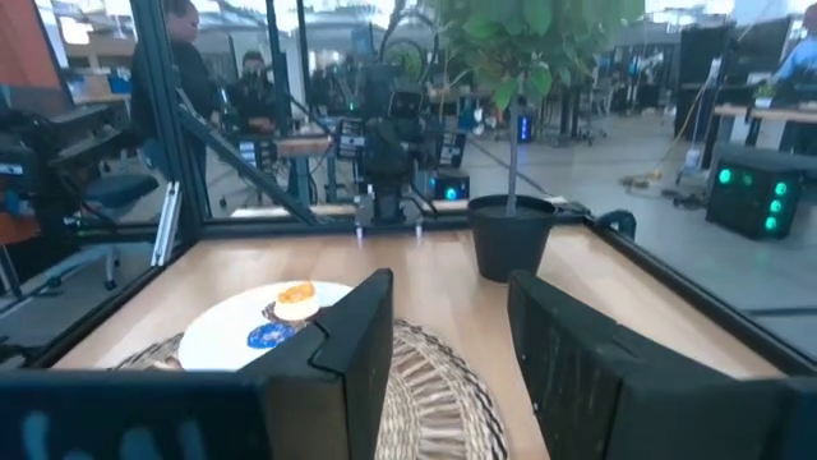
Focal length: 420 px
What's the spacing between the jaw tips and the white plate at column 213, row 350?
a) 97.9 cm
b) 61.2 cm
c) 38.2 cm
c
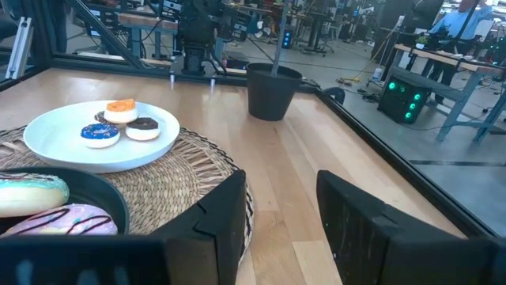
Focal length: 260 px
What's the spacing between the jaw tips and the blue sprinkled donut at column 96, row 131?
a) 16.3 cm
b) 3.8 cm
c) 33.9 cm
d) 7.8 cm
c
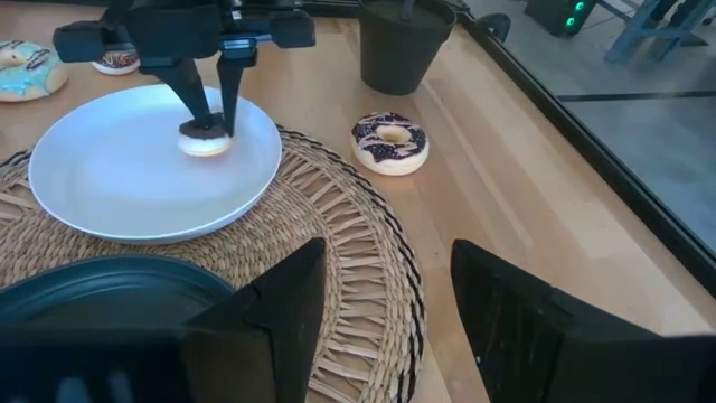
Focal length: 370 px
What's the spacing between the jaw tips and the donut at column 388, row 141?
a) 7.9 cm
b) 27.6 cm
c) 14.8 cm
b
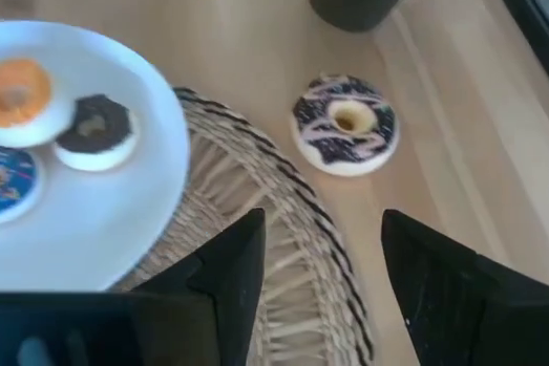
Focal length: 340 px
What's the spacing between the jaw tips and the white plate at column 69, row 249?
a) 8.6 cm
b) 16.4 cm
b
